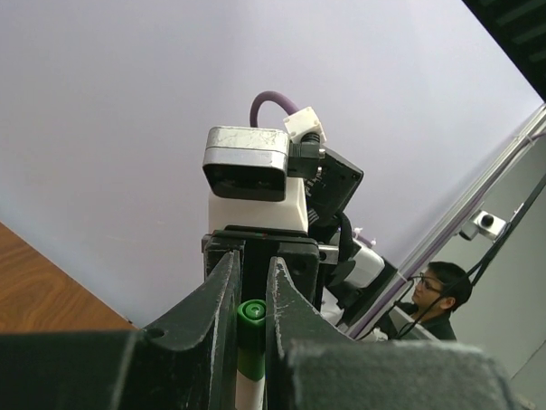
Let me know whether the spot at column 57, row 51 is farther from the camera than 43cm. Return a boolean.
true
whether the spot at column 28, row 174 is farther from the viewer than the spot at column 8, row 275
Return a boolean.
true
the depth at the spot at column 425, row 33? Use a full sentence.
From the lens, the spot at column 425, row 33 is about 70.9cm away.
